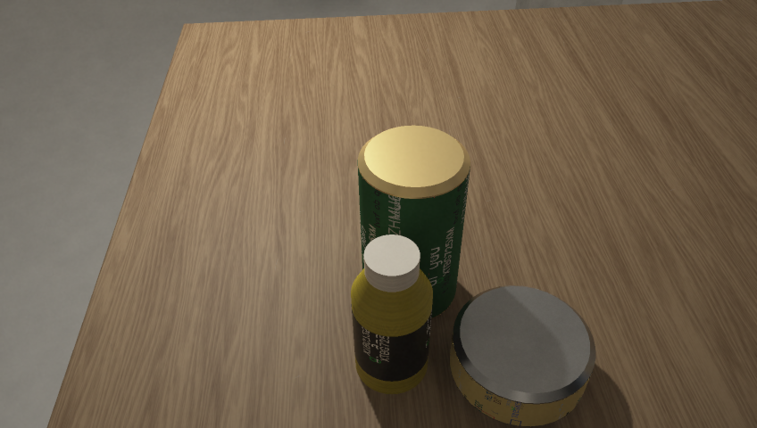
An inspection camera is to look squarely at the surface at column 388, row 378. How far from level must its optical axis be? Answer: ~1°
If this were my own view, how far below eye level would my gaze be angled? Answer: ~44°
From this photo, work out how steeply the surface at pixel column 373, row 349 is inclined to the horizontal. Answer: ~90°
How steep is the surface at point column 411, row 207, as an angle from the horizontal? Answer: ~90°
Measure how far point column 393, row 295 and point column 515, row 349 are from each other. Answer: ~0.09 metres
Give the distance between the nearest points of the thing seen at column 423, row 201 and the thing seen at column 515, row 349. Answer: ~0.02 metres
